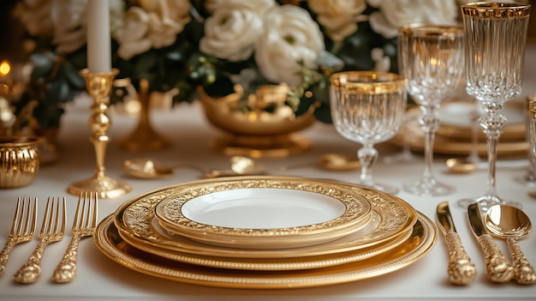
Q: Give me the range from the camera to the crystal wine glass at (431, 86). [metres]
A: Estimated at 1.332 metres.
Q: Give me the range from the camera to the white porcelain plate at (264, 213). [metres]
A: Estimated at 1.136 metres.
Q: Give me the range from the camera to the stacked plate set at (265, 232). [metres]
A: Estimated at 1.028 metres.
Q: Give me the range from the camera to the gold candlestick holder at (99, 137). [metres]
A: Estimated at 1.332 metres.
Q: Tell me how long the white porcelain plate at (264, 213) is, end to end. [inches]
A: About 8.5 inches.
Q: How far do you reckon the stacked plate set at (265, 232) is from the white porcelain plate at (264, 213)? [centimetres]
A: The distance is about 10.9 centimetres.
